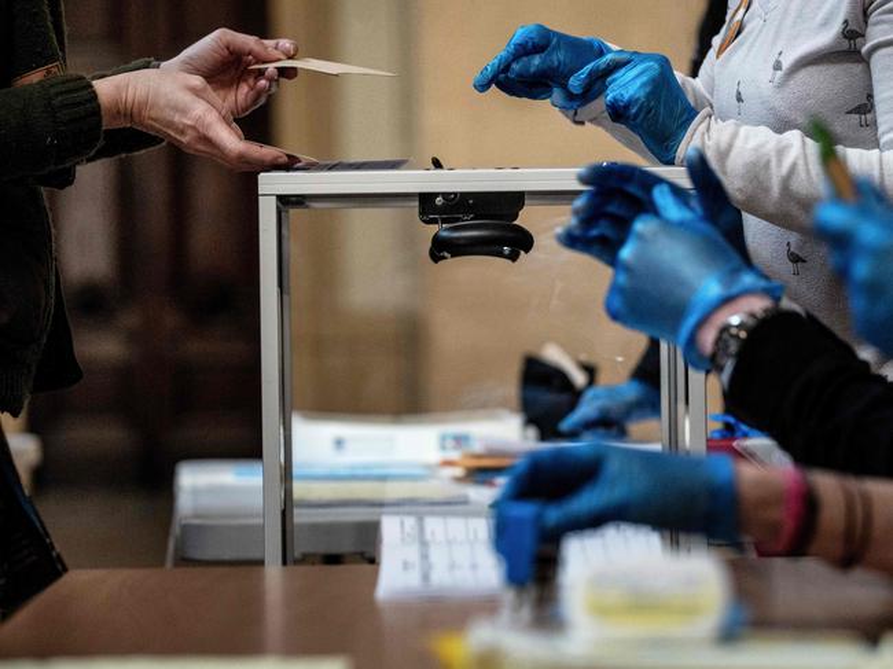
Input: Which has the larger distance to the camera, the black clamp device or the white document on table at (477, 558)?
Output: the black clamp device
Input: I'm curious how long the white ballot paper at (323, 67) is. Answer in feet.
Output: approximately 0.5 ft
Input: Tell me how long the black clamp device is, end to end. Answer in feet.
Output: approximately 0.4 ft
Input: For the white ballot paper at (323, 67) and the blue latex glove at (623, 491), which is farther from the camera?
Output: the white ballot paper
